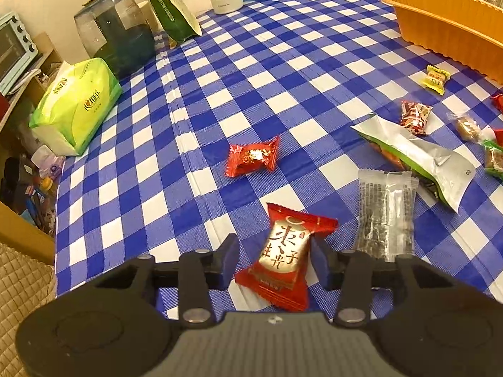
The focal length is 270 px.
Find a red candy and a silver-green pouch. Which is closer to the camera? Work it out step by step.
Red candy: at (253, 156), depth: about 22.3 cm
Silver-green pouch: at (420, 157), depth: about 18.9 cm
Compare the depths: 18.9 < 22.3
Answer: silver-green pouch
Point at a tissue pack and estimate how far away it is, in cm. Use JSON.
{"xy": [77, 107], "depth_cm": 28.5}
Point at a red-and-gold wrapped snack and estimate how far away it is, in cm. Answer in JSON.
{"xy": [286, 258], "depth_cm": 15.6}
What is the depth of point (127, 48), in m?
0.38
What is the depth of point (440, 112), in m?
0.24
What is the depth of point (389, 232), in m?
0.16
